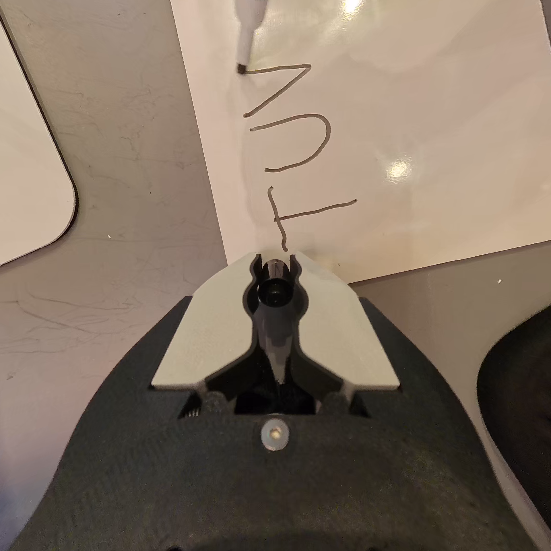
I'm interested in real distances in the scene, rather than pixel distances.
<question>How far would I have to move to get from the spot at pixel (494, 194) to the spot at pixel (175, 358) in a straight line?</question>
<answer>About 0.201 m.</answer>
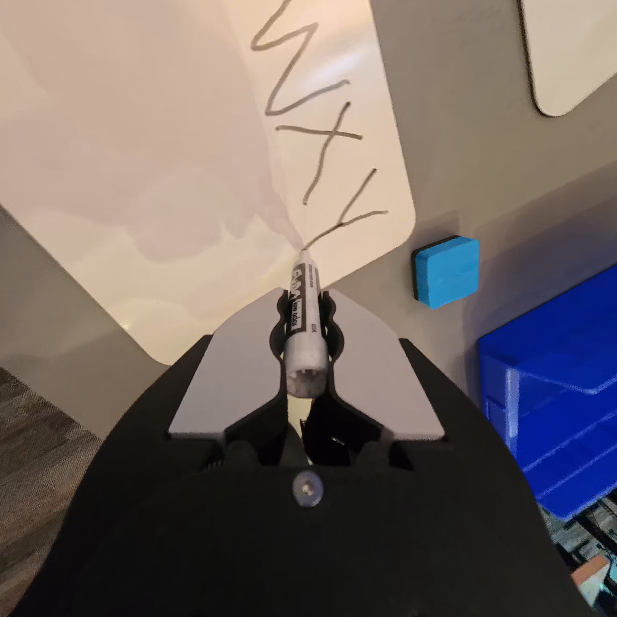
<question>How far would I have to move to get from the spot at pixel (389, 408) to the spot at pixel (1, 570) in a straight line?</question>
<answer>About 1.997 m.</answer>
